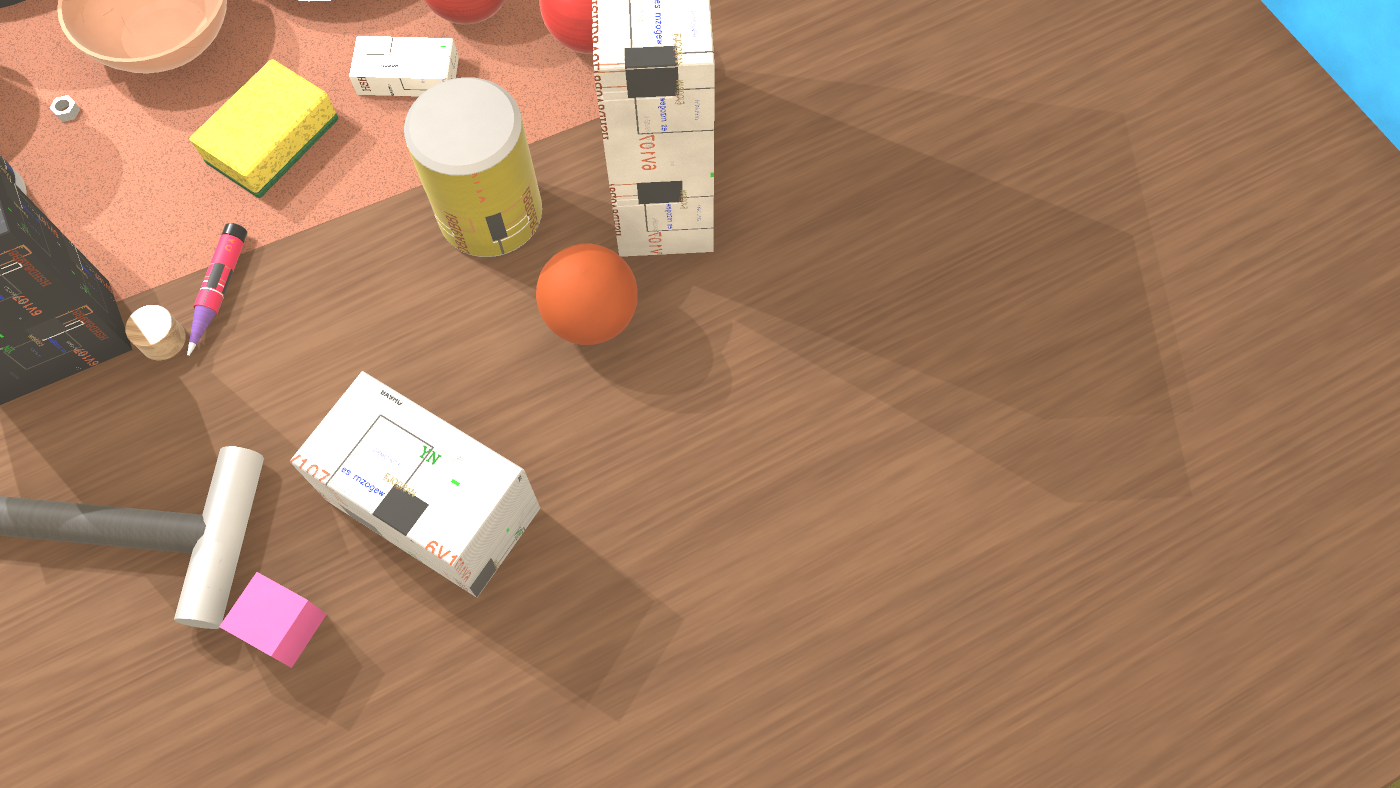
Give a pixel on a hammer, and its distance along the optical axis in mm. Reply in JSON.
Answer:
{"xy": [161, 531], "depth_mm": 732}

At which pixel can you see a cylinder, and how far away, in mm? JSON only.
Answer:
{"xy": [155, 332], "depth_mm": 788}

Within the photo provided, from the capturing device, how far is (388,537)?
737 millimetres

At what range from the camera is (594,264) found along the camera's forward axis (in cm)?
75.8

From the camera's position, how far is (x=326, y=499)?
0.758m

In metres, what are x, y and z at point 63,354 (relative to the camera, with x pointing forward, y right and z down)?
(0.778, -0.415, -0.026)

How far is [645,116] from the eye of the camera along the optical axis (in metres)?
0.688

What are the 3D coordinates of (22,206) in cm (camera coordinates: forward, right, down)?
(71.1, -40.4, -11.2)

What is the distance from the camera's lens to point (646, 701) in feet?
2.345

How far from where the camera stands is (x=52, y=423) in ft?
2.586

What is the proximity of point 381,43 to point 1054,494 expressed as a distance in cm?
57.6

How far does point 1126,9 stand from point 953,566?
0.470 metres

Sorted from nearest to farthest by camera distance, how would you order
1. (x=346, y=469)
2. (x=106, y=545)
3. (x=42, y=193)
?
(x=346, y=469) → (x=106, y=545) → (x=42, y=193)

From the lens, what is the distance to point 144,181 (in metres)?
0.862

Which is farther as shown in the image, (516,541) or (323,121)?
(323,121)

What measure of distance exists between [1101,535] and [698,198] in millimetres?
334

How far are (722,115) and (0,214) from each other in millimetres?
473

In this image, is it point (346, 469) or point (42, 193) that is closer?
point (346, 469)

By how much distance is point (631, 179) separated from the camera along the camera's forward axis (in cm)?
74.6
